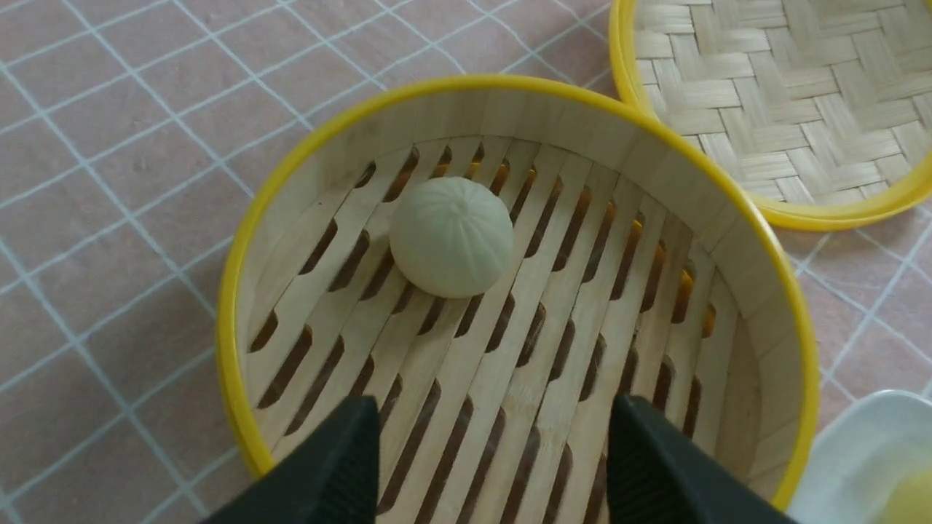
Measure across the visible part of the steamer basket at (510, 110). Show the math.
Physical span ≈ 21.6 cm
Opposite edges: (218, 299), (804, 299)
Span in the image = 804 − 218 = 586 px
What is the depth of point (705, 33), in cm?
36.7
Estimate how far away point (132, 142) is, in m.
0.32
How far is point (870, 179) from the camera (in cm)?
36.2
